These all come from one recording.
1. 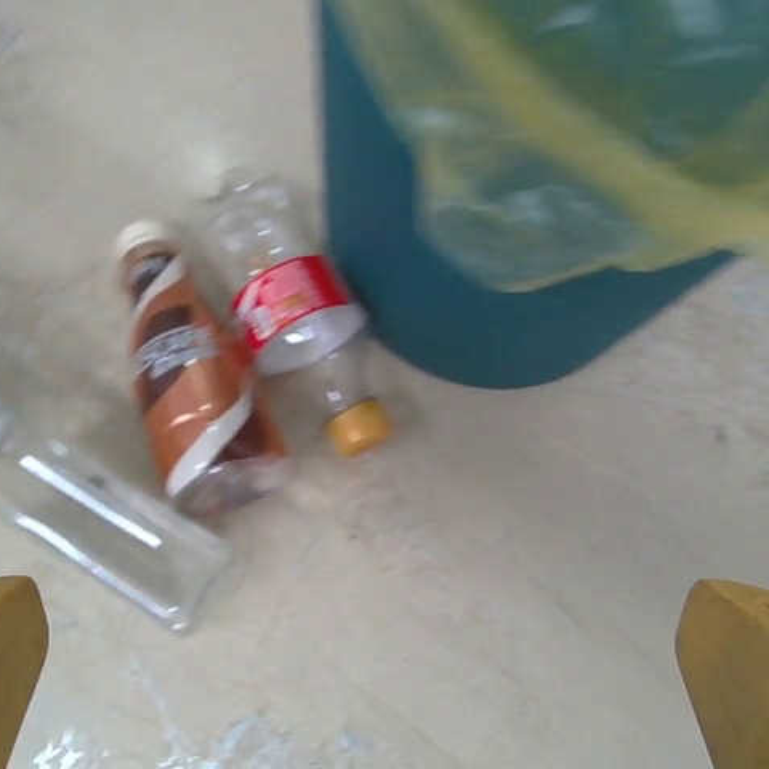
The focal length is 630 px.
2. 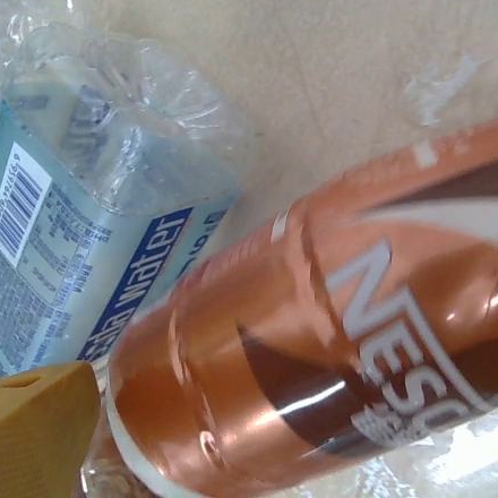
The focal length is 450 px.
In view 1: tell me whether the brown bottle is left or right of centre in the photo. Left
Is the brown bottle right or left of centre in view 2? Right
